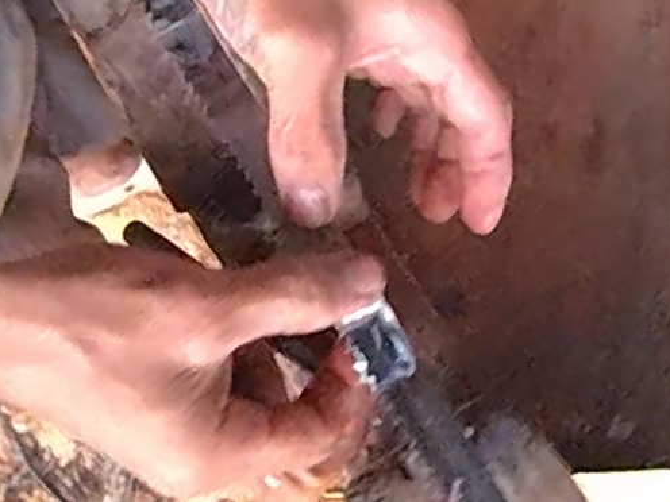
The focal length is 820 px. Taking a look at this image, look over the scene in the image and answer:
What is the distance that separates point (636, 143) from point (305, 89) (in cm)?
25.5

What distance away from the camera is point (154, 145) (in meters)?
0.31

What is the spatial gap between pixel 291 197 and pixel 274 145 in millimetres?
21

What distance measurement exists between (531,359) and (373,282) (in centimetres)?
17.9

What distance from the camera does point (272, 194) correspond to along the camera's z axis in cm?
30.0

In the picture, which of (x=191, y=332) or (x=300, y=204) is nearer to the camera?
(x=191, y=332)

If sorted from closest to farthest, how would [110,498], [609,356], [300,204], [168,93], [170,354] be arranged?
[170,354] → [300,204] → [168,93] → [609,356] → [110,498]

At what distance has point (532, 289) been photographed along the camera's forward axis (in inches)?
17.28

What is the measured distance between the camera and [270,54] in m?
0.26

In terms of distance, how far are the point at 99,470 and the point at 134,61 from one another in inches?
42.57

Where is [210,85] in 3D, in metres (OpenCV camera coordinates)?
(-0.047, -0.063, 0.314)

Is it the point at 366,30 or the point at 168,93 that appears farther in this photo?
the point at 168,93

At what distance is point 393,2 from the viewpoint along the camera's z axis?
0.868 ft

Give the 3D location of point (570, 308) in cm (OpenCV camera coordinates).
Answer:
(12.6, 3.1, 43.2)

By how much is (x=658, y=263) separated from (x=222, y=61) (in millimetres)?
253

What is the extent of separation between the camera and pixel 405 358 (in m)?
0.28

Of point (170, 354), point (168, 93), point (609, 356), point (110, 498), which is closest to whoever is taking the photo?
point (170, 354)

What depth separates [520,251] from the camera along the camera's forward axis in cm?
44.4

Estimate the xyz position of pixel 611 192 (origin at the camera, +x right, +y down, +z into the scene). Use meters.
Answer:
(0.149, -0.032, 0.437)

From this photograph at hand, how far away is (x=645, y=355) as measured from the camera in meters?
0.42

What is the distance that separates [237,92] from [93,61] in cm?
6.0

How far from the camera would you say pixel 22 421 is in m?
1.29

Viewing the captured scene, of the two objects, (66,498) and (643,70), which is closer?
(643,70)
